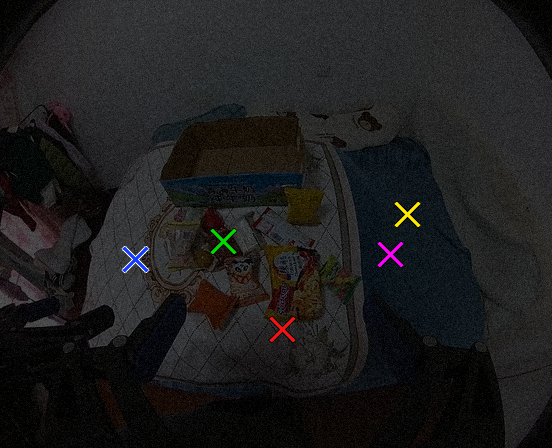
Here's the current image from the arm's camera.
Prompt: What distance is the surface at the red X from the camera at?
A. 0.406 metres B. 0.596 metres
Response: A. 0.406 metres

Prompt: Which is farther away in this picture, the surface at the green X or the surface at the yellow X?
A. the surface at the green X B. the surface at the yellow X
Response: B. the surface at the yellow X

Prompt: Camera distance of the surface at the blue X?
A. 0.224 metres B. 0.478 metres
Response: B. 0.478 metres

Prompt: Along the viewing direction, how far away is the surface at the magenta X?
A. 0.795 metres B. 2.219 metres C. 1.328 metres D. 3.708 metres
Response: A. 0.795 metres

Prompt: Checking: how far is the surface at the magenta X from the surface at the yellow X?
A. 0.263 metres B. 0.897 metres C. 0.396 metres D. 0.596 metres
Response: A. 0.263 metres

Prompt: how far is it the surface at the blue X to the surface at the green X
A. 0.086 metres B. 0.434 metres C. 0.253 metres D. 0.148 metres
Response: C. 0.253 metres

